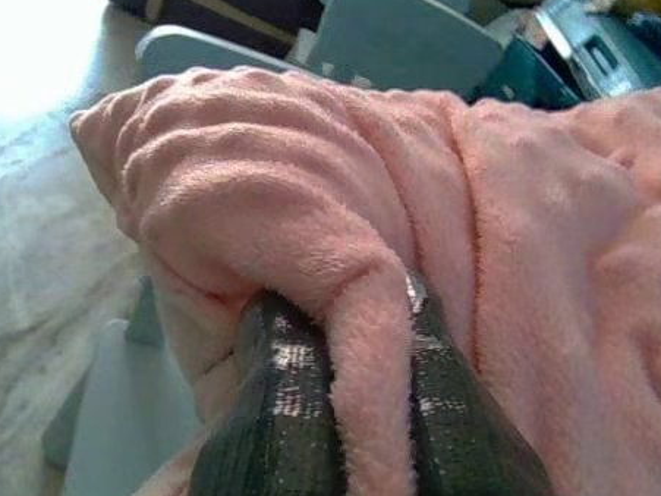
Estimate the camera's range to the spot at pixel (339, 16). (Unit: inches) 43.3
Checking: how far is the spot at pixel (301, 135) from my camera right now in inches? 4.1
How distant is the spot at pixel (301, 135) from the spot at pixel (339, 16) in inches? 42.3
Which is the more faraway one, the spot at pixel (490, 260) or the spot at pixel (652, 194)? spot at pixel (652, 194)
Distance, the spot at pixel (50, 382) to the spot at pixel (490, 260) in inches? 37.2
Depth reading at the spot at pixel (487, 184) in inches? 4.8
